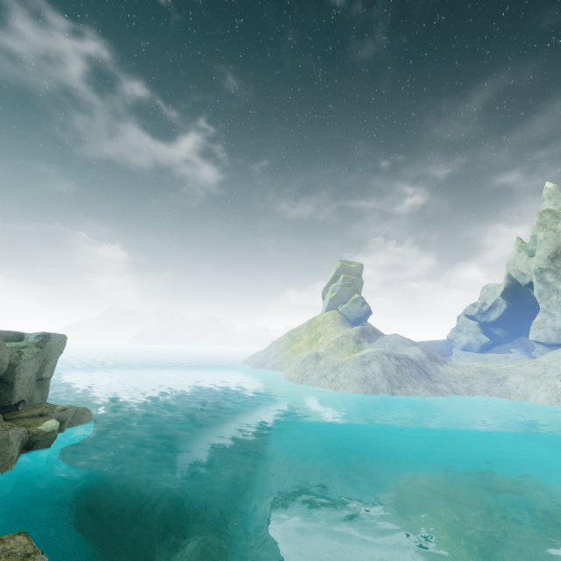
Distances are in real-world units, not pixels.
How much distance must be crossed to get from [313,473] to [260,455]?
5.76m

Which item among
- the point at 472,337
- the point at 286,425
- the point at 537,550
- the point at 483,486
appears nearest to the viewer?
the point at 537,550

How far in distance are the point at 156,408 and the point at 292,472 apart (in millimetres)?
37072

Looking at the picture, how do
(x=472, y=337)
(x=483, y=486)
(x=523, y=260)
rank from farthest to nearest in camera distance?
(x=472, y=337)
(x=523, y=260)
(x=483, y=486)

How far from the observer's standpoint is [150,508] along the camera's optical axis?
1939cm

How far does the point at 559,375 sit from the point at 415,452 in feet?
63.0

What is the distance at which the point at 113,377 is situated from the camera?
76562 mm

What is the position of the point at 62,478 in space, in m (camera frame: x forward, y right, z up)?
(15.45, -12.00, -10.89)

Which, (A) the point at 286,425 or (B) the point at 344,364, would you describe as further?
(B) the point at 344,364

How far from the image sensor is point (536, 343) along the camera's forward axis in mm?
41906

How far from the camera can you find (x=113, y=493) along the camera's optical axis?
1873 cm

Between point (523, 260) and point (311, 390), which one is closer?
point (311, 390)

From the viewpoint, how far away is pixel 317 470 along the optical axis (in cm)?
2173

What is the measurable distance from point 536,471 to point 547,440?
22.2 feet

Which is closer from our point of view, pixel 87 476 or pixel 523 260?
pixel 87 476

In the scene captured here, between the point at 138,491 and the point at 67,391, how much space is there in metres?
49.3

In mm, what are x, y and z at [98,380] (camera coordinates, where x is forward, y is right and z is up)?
(68812, -44621, -24622)

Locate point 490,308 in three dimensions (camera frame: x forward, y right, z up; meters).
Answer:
(58.06, 43.46, -5.90)

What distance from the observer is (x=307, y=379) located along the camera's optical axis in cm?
3609

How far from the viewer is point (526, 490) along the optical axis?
1939 centimetres

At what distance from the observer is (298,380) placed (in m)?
37.2

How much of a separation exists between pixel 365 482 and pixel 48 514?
19.6m

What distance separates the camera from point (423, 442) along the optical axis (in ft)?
76.2
